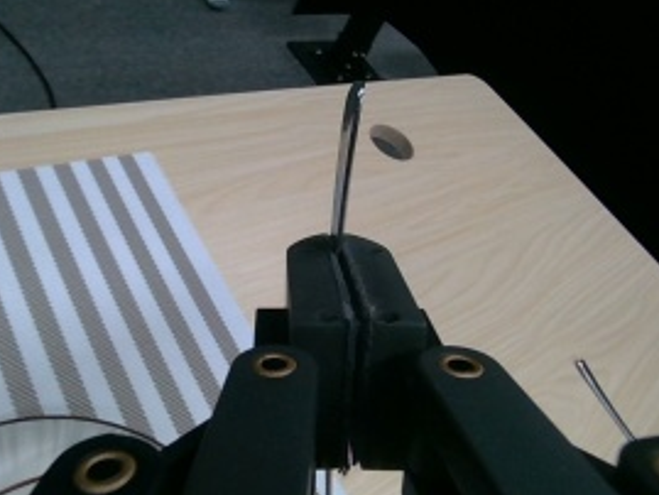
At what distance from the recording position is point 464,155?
577mm

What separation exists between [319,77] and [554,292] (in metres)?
1.453

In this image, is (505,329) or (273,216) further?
(505,329)

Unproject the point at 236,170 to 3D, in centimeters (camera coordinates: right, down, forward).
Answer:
(-7.4, -6.1, 41.4)

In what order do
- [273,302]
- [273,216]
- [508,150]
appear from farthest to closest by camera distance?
[508,150] → [273,216] → [273,302]

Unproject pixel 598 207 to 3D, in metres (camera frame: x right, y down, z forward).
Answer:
(0.311, -0.047, 0.641)

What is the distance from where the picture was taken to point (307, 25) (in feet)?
6.521

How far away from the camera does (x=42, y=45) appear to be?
1.343 metres

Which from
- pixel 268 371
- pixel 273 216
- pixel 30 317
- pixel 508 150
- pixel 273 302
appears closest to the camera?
pixel 268 371

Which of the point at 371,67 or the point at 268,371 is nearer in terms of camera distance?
the point at 268,371

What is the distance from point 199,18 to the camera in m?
1.719

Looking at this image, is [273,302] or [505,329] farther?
[505,329]

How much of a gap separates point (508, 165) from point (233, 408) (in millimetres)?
592

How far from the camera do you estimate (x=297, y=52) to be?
1828 millimetres

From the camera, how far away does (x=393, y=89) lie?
597mm

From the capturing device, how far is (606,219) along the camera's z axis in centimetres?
63.0

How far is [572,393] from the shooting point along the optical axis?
43.5cm

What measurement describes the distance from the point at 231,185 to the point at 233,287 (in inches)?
3.67

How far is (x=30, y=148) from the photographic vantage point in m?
0.341

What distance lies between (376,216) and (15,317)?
0.283m

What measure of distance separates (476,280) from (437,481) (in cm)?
40.7

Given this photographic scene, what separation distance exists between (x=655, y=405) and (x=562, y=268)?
0.139 meters

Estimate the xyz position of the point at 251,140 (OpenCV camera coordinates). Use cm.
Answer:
(-6.6, -8.9, 44.2)
